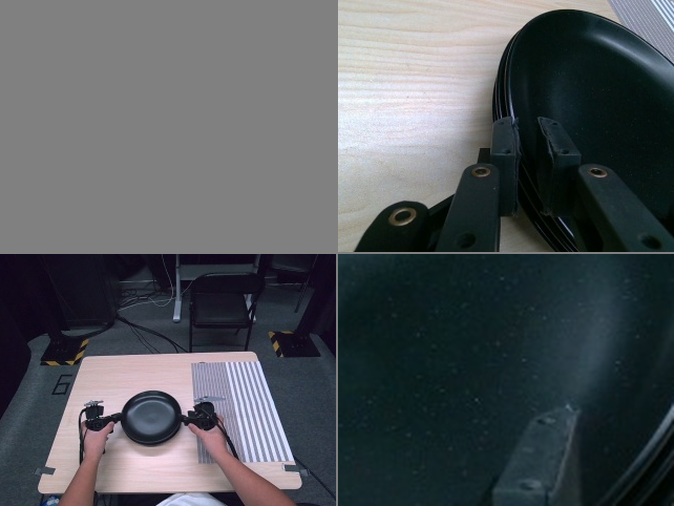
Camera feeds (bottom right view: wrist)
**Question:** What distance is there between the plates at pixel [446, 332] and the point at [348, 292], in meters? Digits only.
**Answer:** 0.058

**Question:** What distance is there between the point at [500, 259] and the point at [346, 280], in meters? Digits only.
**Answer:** 0.076

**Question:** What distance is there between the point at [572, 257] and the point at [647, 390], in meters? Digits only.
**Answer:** 0.081

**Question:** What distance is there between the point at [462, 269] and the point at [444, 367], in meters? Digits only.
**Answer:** 0.048

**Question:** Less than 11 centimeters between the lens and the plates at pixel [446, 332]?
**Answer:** No

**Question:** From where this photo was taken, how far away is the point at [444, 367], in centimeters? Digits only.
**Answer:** 22.3

